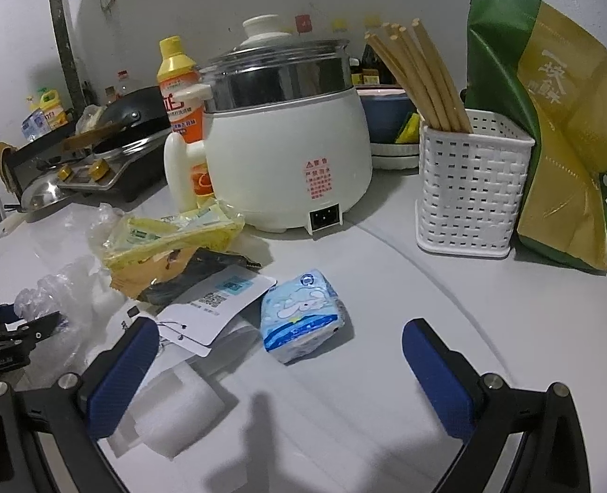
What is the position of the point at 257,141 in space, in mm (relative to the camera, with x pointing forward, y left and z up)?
(228, 38, 88)

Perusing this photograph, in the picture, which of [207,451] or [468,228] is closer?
[207,451]

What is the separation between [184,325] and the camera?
0.171 meters

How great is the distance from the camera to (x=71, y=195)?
54.6 centimetres

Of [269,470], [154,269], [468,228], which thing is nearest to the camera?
[269,470]

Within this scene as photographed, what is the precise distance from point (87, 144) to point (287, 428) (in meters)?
0.472

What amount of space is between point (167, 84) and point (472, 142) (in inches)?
12.53

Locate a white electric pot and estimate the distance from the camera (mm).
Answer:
(289, 156), 233 mm

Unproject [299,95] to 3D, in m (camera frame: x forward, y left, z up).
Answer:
(0.216, 0.001, 0.125)

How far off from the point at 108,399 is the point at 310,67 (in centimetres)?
25.1

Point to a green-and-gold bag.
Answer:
(556, 132)

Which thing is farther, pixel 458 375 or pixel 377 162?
pixel 377 162

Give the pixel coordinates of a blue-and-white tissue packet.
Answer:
(303, 315)

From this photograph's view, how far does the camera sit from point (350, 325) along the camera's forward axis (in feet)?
0.668

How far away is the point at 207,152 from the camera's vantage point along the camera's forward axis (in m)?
0.267

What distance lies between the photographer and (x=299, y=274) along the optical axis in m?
0.253

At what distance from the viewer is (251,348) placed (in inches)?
7.72

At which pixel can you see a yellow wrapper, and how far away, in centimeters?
[172, 238], 20.1 centimeters

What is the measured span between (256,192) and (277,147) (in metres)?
0.048

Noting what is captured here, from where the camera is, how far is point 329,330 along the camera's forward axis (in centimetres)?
17.6

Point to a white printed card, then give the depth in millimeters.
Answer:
(219, 305), 192 millimeters

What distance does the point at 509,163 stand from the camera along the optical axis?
0.172m
